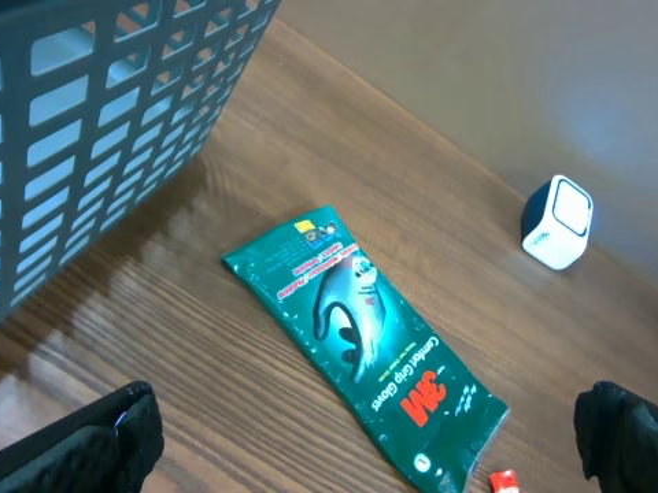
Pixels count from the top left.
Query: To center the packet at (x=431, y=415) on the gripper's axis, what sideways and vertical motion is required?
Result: It's 2.0 in to the right and 9.8 in down in the gripper's frame.
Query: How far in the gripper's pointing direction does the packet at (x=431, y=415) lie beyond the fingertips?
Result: 9.1 in in the pointing direction.
